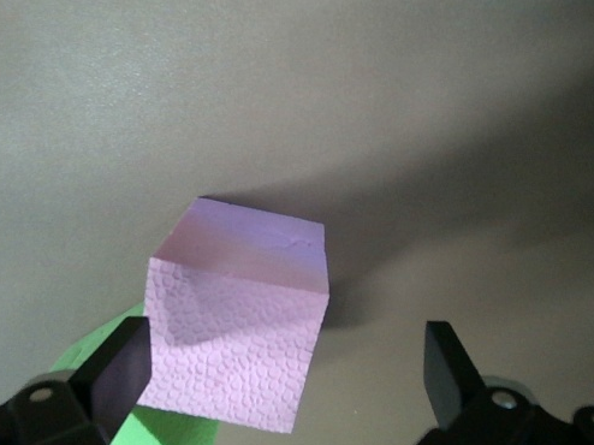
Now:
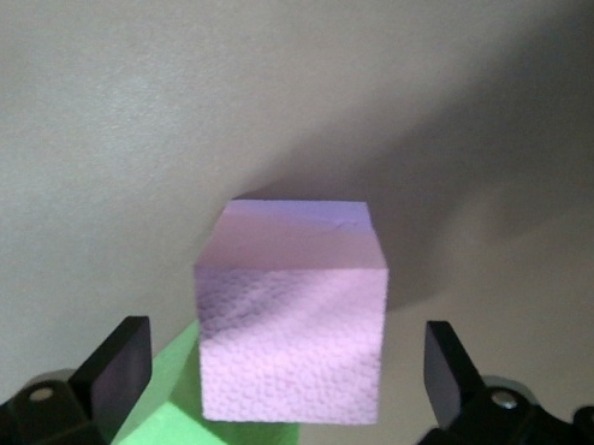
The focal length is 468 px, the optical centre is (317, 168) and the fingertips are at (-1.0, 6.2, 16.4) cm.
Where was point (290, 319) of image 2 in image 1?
[231, 324]
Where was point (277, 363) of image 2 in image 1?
[210, 362]
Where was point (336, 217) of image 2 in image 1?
[293, 234]
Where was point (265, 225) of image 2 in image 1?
[225, 229]
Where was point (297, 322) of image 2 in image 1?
[237, 328]
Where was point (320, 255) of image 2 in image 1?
[270, 270]
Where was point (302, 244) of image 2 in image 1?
[256, 255]
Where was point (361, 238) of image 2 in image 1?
[311, 260]
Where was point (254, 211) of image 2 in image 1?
[217, 213]
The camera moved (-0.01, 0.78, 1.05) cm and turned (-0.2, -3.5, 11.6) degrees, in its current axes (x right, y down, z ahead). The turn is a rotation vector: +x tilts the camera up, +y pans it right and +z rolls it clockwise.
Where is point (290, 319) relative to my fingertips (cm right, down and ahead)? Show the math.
Same point in image 1: (231, 324)
Lens distortion: small
With the camera's turn undone = (231, 324) rotated by (0.2, 3.5, -11.6) degrees = (293, 332)
Parallax in y = 332 - 319 = 13 px
Pixels from centre = 332 - 168 = 164 px
Depth = (focal length * move down - pixels from centre * move ahead) / parallax = (468 * 0.78 - 164 * 1.05) / 13 = (365.04 - 172.2) / 13 = 192.84 / 13 = 14.8 cm
Right of the camera = (x - centre x) * depth / focal length = (290 - 317) * 14.8 / 468 = -0.9 cm
Down from the camera = (y - centre y) * depth / focal length = (319 - 168) * 14.8 / 468 = 4.8 cm
From the fingertips = (right, down, depth) - fingertips = (-0.9, 4.8, 14.8) - (-1.0, 6.2, 16.4) = (0.1, -1.4, -1.6) cm
Between the fingers? maybe
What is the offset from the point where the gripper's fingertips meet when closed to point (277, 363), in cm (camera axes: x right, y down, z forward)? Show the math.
Same point in image 1: (210, 362)
Lens distortion: small
With the camera's turn undone = (210, 362) rotated by (0.2, 3.5, -11.6) degrees = (280, 373)
Parallax in y = 373 - 363 = 10 px
Pixels from centre = 373 - 168 = 205 px
Depth = (focal length * move down - pixels from centre * move ahead) / parallax = (468 * 0.78 - 205 * 1.05) / 10 = (365.04 - 215.25) / 10 = 149.79 / 10 = 15.0 cm
Right of the camera = (x - centre x) * depth / focal length = (277 - 317) * 15.0 / 468 = -1.3 cm
Down from the camera = (y - centre y) * depth / focal length = (363 - 168) * 15.0 / 468 = 6.2 cm
From the fingertips = (right, down, depth) - fingertips = (-1.3, 6.2, 15.0) - (-1.0, 6.2, 16.4) = (-0.3, 0.0, -1.4) cm
Between the fingers? yes
